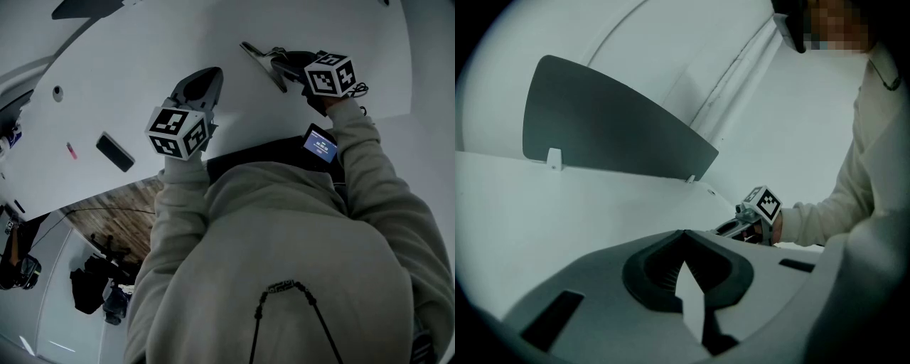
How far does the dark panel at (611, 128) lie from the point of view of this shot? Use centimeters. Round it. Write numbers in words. Twenty-five centimetres
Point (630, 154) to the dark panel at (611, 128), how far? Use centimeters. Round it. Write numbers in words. Eleven centimetres
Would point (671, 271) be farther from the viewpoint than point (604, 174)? No
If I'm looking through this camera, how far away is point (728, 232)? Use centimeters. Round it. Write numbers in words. Twenty-one centimetres
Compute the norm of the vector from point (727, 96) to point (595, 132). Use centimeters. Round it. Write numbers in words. Sixty-three centimetres
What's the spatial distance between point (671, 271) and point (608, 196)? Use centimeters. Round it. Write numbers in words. Twenty-seven centimetres
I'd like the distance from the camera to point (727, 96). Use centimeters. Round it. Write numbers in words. Forty-seven centimetres
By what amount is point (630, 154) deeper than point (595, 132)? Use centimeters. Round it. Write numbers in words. Eleven centimetres
